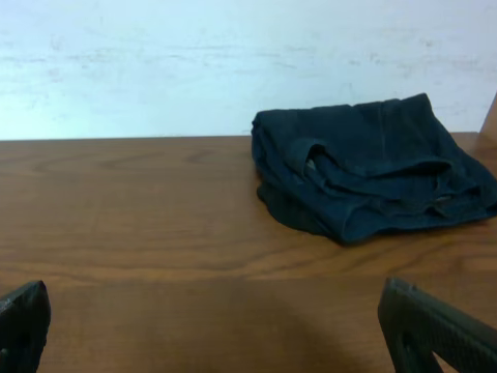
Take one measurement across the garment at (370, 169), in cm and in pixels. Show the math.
Actual span ≈ 25.4 cm
Endpoints: (262, 181), (473, 159)
Span in pixels = √((473 − 262)² + (181 − 159)²) = 212 px
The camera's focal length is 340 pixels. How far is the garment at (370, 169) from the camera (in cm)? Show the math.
Distance from the camera = focal length × actual span ÷ span in pixels = 340 × 25.4 ÷ 212 = 40.7 cm
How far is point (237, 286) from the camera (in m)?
0.320
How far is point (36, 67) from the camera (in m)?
0.545
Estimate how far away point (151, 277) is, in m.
0.330
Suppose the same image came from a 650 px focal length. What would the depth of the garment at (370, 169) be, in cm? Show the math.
Distance from the camera = focal length × actual span ÷ span in pixels = 650 × 25.4 ÷ 212 = 77.9 cm
